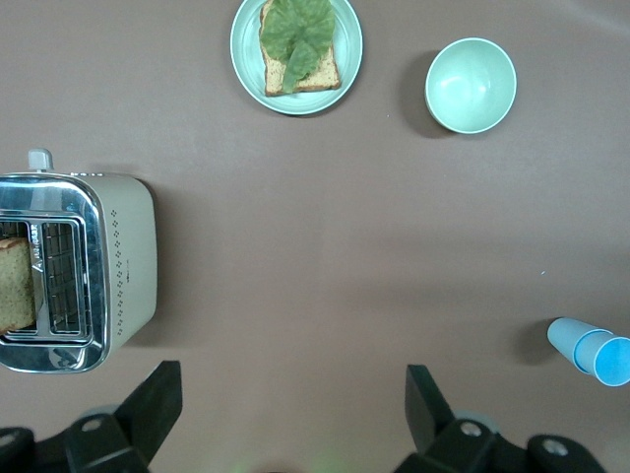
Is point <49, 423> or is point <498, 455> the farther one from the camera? point <49, 423>
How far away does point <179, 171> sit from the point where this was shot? 61.6 cm
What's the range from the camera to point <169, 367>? 14.4 cm
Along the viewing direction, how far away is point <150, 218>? 59.1 cm
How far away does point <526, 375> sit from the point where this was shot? 68.7 cm
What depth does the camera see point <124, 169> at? 61.3 cm
